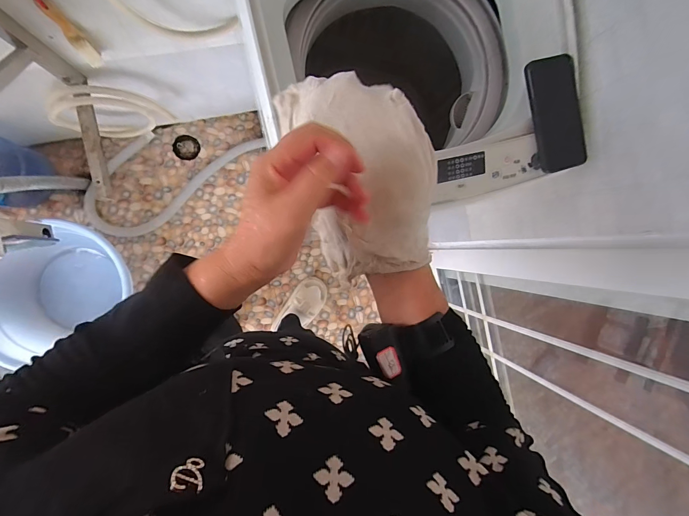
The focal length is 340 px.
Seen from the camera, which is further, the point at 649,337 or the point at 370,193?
the point at 649,337

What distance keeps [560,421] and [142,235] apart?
1864 mm

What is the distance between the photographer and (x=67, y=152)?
3.988 ft

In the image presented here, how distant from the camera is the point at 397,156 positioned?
12.69 inches

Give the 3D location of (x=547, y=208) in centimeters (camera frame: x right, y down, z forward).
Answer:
(41.1, -10.1, 68.8)

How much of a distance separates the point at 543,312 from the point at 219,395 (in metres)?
1.539

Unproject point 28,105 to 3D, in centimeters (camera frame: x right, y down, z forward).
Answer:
(-100.5, -48.4, 108.5)

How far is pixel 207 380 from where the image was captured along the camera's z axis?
0.743 feet

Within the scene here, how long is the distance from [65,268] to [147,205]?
1.231 ft

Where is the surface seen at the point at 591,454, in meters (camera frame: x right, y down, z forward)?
(0.992, 0.790, 1.371)

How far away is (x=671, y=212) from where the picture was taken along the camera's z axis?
1.584 ft

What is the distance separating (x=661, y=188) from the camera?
478mm

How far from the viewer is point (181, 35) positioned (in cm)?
80.1

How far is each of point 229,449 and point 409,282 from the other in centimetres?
21.4

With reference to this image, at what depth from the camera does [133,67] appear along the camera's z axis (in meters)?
0.973

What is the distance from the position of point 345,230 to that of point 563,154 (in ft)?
1.442

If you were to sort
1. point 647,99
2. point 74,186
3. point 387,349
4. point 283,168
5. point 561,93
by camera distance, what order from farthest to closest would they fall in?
point 74,186 > point 561,93 > point 647,99 > point 387,349 > point 283,168

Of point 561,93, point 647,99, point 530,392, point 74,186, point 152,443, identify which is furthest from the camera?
point 530,392

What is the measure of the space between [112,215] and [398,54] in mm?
1119

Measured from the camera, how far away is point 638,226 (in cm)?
52.4

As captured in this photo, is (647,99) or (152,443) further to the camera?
(647,99)

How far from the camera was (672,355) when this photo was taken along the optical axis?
1.383m
